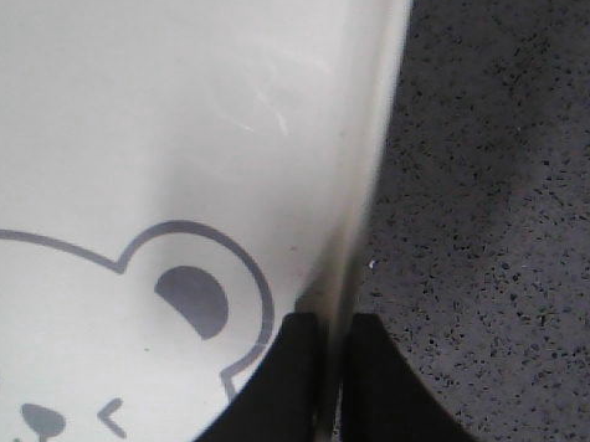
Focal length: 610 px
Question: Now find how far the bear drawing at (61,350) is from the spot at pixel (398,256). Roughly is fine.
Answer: 147 millimetres

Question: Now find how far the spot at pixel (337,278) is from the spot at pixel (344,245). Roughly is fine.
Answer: 7 millimetres

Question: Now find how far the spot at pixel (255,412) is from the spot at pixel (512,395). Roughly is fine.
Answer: 204 millimetres

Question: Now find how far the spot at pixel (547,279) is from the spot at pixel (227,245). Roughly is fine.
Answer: 159 millimetres

